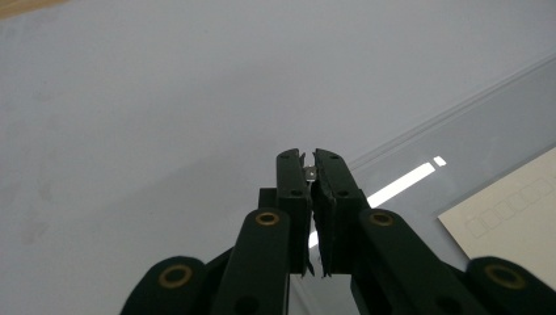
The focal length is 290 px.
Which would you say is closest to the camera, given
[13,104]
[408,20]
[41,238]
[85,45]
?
[41,238]

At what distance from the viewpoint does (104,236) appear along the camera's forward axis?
0.482ft

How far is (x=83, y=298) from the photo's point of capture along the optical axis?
0.438 feet

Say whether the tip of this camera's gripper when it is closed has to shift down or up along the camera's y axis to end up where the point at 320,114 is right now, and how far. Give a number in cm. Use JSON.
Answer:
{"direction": "up", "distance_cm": 3.5}

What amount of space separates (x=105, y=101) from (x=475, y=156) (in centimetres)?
23.7

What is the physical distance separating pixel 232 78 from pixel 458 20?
190mm

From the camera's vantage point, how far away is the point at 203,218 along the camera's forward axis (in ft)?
0.50

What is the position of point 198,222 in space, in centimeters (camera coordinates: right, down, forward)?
(-4.2, 3.4, 15.1)

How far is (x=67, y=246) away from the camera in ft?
0.47

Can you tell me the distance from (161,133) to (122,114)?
31mm

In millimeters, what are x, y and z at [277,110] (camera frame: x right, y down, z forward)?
(-1, -30, 185)

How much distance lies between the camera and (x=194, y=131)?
0.18 metres

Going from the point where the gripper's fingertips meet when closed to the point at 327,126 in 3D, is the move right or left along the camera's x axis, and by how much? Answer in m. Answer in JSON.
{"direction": "right", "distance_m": 0.021}

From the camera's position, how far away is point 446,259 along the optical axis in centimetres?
14.6

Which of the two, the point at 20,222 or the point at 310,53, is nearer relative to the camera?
the point at 20,222

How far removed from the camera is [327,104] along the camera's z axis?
189 millimetres

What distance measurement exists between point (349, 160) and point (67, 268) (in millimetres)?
159

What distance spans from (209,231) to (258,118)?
7.6 centimetres

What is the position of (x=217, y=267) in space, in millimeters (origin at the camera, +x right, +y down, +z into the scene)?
(-14, 25, 66)

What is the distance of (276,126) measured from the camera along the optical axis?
18.0 centimetres

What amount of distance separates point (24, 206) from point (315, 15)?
232mm

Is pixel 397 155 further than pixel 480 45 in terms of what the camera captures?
No

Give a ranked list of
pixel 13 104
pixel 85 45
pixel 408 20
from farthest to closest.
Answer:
pixel 408 20, pixel 85 45, pixel 13 104

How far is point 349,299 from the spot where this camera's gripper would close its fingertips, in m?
0.07

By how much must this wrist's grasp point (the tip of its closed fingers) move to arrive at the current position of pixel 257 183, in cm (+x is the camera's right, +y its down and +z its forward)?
(-2.1, 0.7, 4.9)

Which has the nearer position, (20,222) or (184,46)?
(20,222)

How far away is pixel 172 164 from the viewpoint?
0.17 meters
